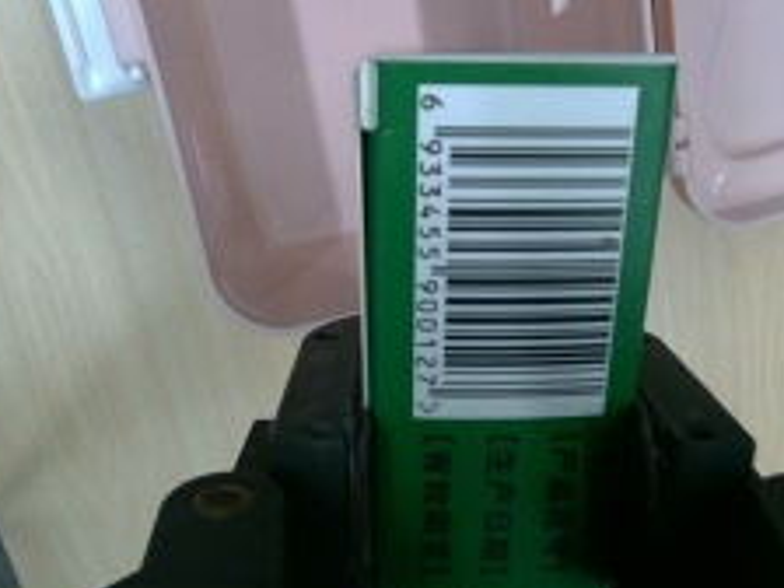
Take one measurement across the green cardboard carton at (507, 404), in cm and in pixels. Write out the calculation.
Actual size ≈ 2.9 cm
Edge pixels: (365, 404), (635, 404)
Size in pixels = 635 - 365 = 270 px
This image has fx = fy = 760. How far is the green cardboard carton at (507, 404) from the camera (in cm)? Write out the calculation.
Depth = focal length * actual size / size in pixels = 760 * 2.9 / 270 = 8.2 cm
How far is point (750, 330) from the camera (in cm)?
42.6
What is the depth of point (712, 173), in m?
0.282
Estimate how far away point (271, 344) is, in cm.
39.0
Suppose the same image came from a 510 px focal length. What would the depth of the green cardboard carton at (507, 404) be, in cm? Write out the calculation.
Depth = focal length * actual size / size in pixels = 510 * 2.9 / 270 = 5.5 cm
